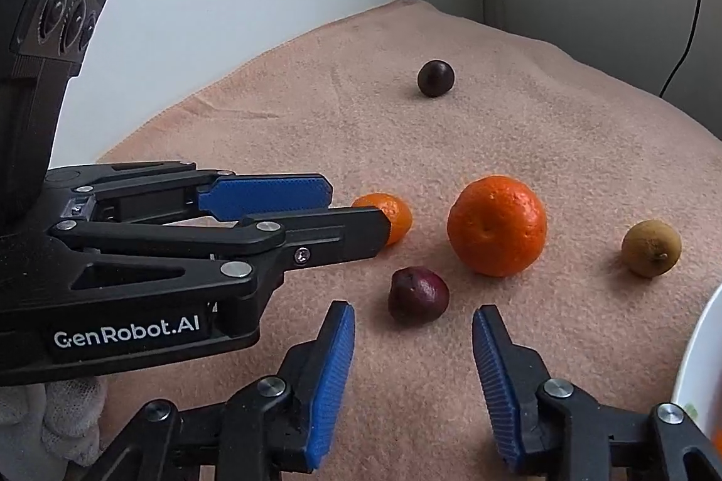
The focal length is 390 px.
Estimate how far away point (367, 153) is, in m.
0.216
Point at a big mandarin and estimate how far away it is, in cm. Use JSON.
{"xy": [496, 225], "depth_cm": 14.3}
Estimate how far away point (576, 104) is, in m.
0.229
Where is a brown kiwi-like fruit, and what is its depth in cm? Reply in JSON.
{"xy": [650, 247], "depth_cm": 13.9}
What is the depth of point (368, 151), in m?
0.218
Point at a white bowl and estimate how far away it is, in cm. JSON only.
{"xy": [715, 310], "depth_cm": 10.6}
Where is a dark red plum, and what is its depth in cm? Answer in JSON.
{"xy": [418, 294], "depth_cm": 14.4}
